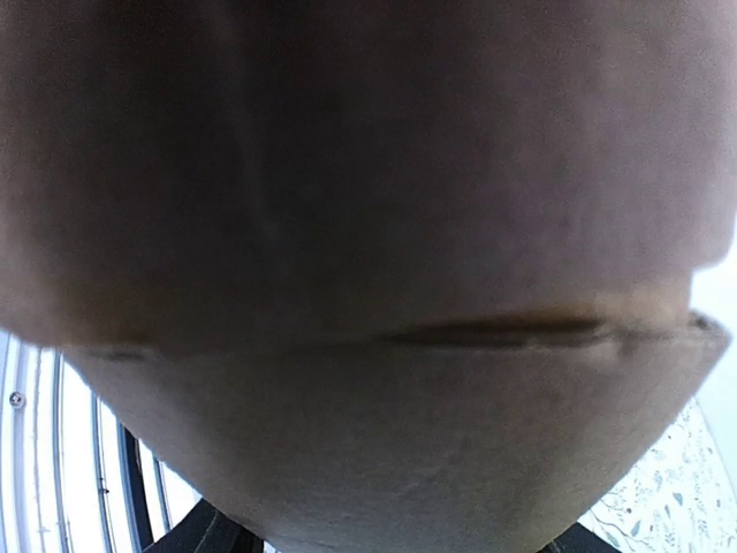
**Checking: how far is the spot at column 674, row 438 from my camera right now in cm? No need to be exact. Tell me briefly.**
The camera is 40 cm from the spot at column 674, row 438.

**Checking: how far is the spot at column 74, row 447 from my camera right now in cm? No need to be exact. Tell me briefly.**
The camera is 18 cm from the spot at column 74, row 447.

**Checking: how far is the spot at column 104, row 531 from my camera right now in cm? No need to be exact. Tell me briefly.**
The camera is 16 cm from the spot at column 104, row 531.

